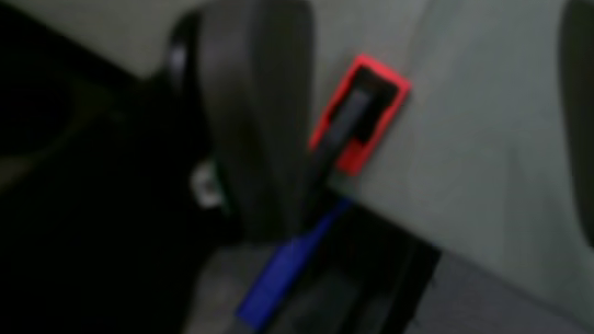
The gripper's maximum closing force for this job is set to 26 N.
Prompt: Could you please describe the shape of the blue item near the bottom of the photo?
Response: A long, straight strip

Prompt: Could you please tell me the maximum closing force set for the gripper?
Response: The maximum closing force is set to 26 N.

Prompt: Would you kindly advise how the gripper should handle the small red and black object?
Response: Grip it gently and steadily

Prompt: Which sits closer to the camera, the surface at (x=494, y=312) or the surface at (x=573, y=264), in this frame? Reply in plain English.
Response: Pretty sure it's the surface at (x=573, y=264).

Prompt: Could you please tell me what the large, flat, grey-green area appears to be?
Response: A table or work surface

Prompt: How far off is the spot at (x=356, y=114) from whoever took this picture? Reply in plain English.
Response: Close to 16.1 centimetres.

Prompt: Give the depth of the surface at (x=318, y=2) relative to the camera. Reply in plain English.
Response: 16.9 centimetres, roughly.

